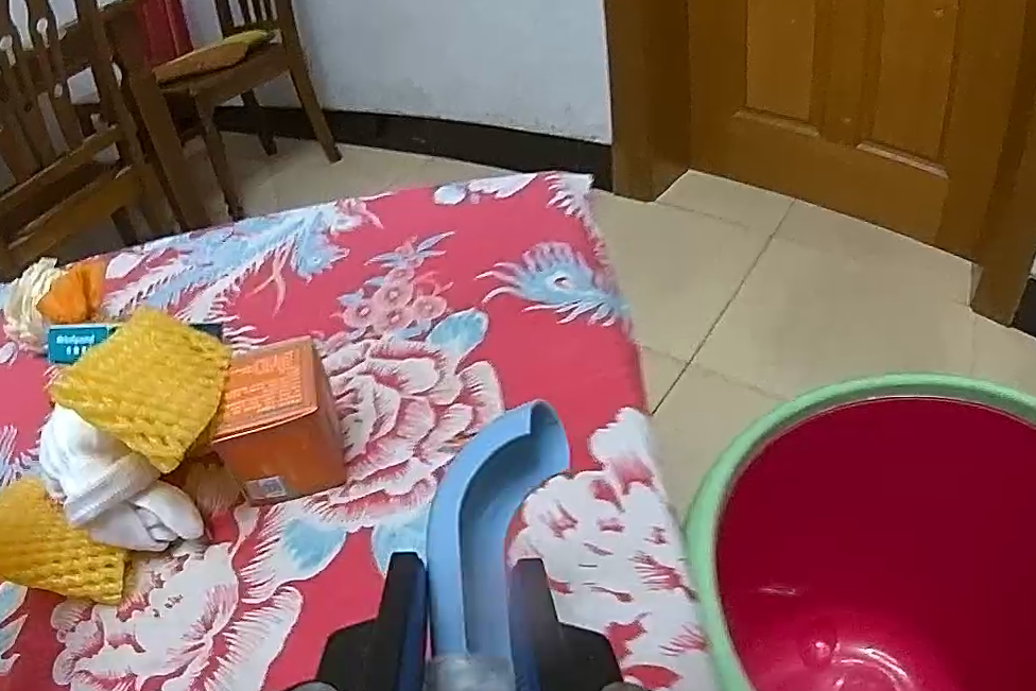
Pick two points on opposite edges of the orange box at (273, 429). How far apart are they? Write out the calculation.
Physical span ≈ 6.4 cm
Endpoints: (255, 351), (290, 498)
Span in pixels = √((290 − 255)² + (498 − 351)²) = 151 px
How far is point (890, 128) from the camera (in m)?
1.12
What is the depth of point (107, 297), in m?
0.43
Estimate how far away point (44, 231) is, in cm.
102.5
